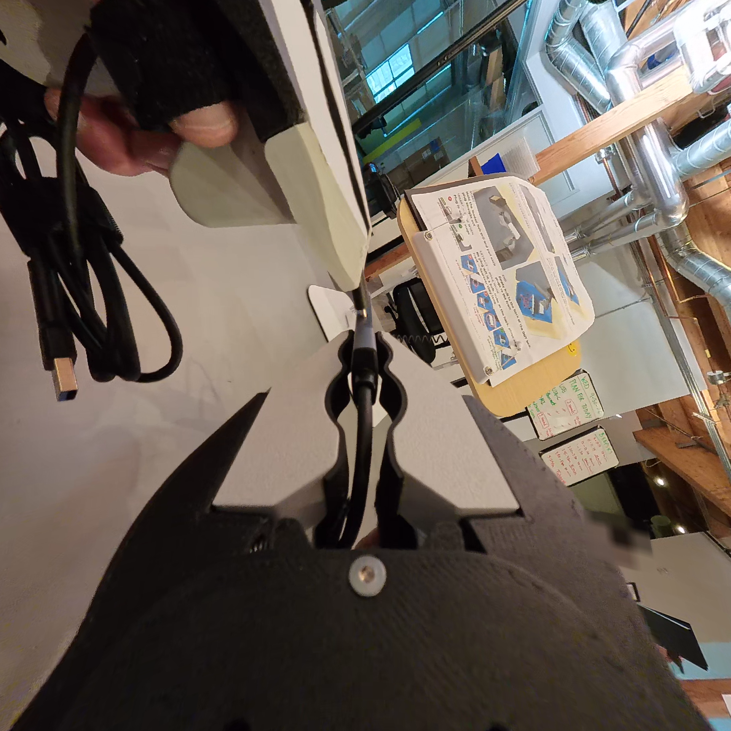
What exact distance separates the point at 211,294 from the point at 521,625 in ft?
0.956

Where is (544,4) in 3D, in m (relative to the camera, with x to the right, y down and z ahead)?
(1.568, -3.162, 2.685)

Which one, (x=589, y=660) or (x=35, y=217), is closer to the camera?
(x=589, y=660)

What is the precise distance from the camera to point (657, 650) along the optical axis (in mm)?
45

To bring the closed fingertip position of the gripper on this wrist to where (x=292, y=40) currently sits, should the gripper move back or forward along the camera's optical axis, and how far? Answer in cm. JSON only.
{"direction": "back", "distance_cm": 7.1}

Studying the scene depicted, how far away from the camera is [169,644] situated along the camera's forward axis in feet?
0.139

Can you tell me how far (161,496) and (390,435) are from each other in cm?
5.3

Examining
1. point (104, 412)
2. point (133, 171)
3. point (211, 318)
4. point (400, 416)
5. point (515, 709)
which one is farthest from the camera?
point (211, 318)

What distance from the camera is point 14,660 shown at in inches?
4.25

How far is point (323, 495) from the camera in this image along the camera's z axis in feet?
0.229

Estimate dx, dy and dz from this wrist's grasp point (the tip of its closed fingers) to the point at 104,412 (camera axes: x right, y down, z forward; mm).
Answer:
(-139, 40, 10)

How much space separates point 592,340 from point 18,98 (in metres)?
5.131

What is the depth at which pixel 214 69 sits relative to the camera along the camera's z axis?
78 millimetres

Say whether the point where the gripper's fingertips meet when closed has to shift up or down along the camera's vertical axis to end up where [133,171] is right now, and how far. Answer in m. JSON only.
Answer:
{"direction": "up", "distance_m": 0.061}

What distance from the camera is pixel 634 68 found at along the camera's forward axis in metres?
2.249

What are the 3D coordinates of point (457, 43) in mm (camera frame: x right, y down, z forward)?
(429, -1500, 1431)

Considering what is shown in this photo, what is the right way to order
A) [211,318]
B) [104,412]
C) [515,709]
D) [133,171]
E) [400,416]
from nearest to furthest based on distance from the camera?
[515,709], [400,416], [133,171], [104,412], [211,318]

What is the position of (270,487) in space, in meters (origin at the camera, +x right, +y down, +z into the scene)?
(-0.021, 0.027, 0.067)

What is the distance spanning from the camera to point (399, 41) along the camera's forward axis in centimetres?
443.2

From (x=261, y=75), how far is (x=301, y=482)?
3.88 inches

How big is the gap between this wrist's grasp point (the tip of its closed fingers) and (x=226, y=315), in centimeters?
17.7

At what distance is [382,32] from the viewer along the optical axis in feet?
14.664

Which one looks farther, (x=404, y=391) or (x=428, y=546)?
(x=404, y=391)

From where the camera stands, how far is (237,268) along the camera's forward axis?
31.5 centimetres

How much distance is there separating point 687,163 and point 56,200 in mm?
3548

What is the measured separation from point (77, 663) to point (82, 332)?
0.313 ft

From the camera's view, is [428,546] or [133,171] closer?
[428,546]
